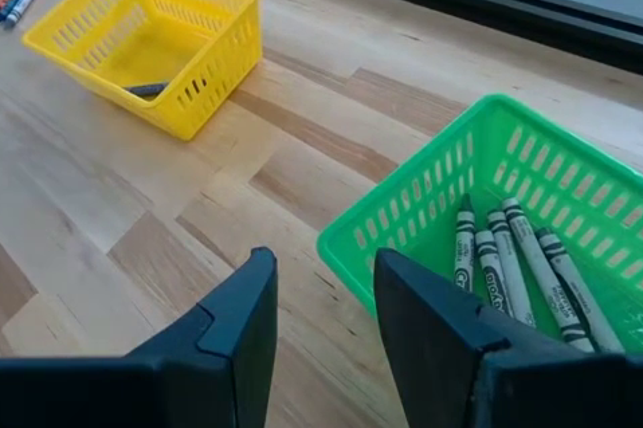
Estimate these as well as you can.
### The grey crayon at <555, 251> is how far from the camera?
around 20.4 cm

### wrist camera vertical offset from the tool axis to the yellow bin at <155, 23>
6.0 cm up

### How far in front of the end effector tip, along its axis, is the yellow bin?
around 30.6 cm

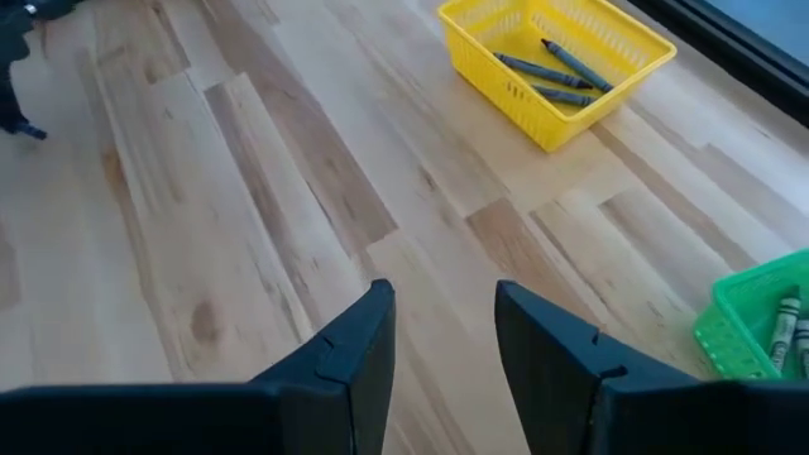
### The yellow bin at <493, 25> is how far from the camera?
around 37.1 cm

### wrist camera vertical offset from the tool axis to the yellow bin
9.7 cm up

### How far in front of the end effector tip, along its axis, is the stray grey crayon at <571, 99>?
around 26.5 cm

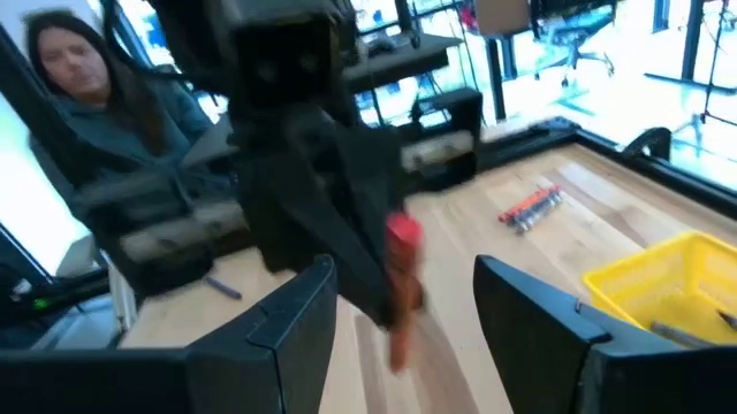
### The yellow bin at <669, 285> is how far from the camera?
around 31.7 cm

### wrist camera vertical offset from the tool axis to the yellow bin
11.9 cm down

